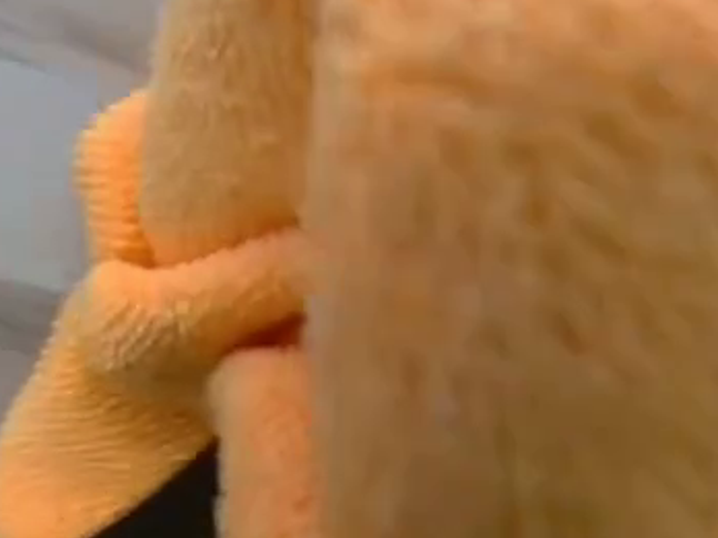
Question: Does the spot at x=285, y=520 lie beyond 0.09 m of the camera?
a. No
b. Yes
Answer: a. No

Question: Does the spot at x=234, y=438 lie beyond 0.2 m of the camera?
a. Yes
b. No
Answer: b. No

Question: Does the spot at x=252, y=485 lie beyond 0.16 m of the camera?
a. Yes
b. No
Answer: b. No

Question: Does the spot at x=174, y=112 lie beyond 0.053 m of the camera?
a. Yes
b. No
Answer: a. Yes

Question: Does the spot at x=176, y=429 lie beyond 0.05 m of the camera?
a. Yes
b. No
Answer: a. Yes

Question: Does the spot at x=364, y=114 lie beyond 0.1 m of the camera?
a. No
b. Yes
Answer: a. No

